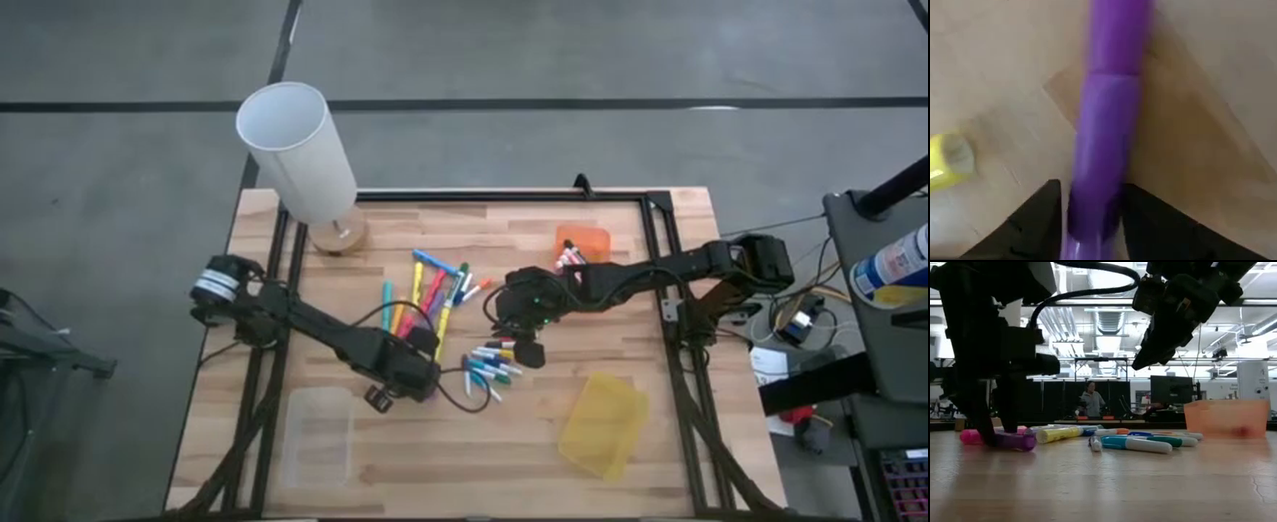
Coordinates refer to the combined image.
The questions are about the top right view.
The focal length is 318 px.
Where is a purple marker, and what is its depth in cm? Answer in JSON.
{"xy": [1105, 108], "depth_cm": 9.0}
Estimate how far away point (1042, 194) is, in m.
0.093
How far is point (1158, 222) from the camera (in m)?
0.077
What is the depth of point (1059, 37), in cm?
10.1
